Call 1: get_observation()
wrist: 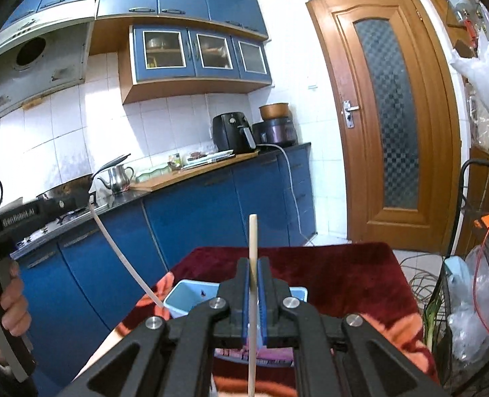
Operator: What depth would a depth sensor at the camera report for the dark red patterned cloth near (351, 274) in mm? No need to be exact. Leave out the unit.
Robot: 367
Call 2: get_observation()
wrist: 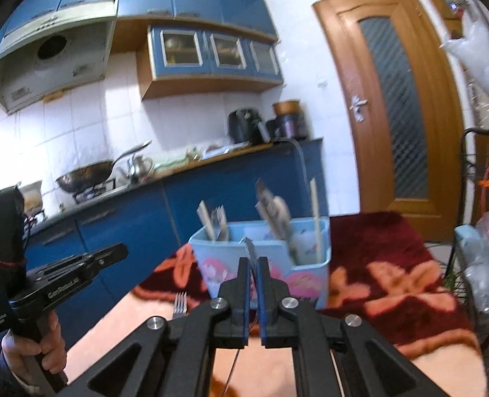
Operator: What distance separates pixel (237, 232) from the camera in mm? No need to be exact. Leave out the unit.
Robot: 315
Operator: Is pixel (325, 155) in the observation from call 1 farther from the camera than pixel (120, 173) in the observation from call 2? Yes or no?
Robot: yes
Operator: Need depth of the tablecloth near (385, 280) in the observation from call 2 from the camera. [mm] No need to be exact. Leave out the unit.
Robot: 242
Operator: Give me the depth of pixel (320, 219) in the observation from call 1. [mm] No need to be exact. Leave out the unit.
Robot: 1638
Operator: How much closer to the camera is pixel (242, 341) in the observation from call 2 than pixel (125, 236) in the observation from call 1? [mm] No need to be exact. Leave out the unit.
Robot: 608
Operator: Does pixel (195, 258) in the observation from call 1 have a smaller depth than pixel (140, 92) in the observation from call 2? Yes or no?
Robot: yes
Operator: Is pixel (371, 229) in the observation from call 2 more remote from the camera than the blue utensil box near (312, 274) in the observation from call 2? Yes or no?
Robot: yes
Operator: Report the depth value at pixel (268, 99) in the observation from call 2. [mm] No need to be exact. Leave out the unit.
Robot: 1731
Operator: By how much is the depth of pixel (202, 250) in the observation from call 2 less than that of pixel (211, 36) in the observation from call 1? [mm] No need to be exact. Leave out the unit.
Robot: 771
